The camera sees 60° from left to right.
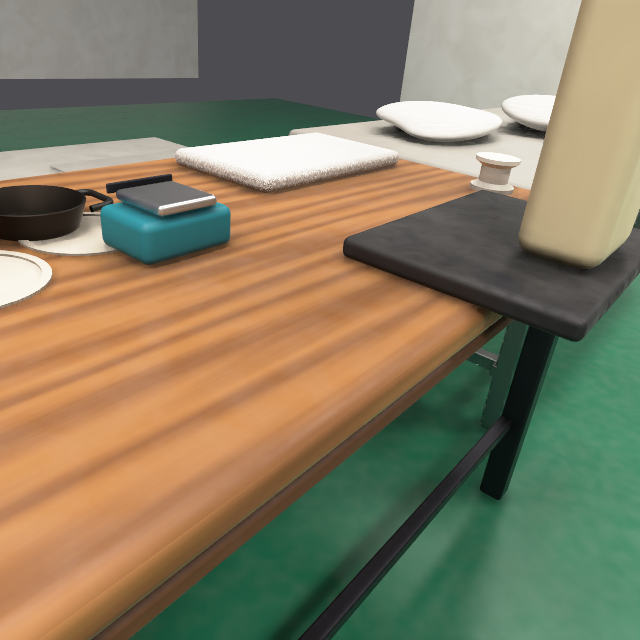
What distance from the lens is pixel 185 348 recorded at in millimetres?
512

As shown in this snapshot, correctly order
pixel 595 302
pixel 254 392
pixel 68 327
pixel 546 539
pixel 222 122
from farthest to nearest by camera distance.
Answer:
pixel 222 122 → pixel 546 539 → pixel 595 302 → pixel 68 327 → pixel 254 392

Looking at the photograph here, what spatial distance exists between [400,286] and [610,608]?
98.2 cm

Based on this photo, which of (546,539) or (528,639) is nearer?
(528,639)

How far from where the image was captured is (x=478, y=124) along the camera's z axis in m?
1.829

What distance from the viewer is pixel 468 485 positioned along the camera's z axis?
1474 millimetres

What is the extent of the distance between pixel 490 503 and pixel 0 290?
1252 mm

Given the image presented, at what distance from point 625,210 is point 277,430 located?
0.525 metres

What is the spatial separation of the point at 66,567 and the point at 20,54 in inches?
364.46

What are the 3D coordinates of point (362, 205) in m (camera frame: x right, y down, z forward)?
(0.075, -0.203, 0.979)

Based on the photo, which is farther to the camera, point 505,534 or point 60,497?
point 505,534

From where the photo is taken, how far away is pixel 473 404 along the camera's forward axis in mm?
1804

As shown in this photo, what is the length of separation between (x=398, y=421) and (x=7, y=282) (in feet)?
4.221

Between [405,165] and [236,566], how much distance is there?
3.224ft

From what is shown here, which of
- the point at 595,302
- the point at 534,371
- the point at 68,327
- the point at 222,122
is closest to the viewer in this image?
the point at 68,327

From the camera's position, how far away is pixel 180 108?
6.738 m

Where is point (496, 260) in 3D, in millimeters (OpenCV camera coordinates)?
(225, -76, 705)

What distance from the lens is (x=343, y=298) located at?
0.636 m

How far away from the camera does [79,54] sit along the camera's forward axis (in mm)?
8315

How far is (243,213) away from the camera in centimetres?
87.9

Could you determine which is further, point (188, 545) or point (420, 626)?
point (420, 626)

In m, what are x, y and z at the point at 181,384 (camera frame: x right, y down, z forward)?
(-0.116, 0.054, 0.462)

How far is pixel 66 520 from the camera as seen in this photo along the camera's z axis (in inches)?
13.04
